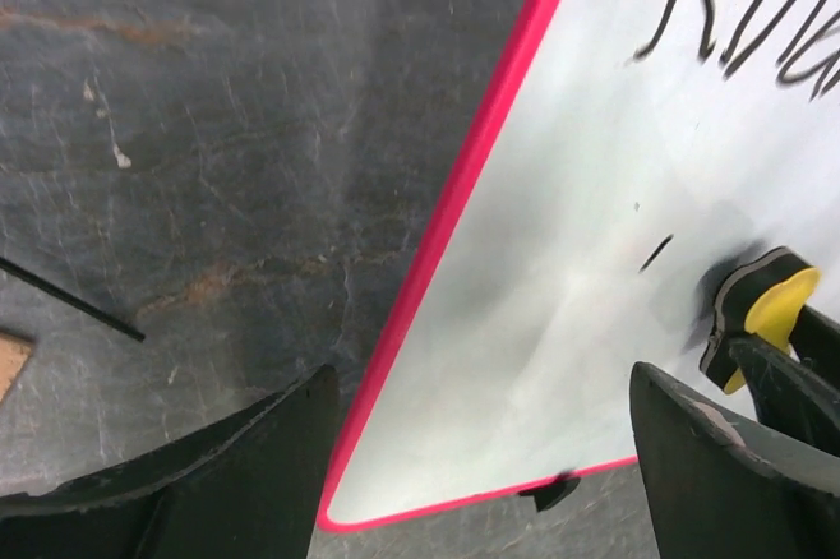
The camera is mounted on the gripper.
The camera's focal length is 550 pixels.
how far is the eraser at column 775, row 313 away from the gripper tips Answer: Roughly 0.134 meters.
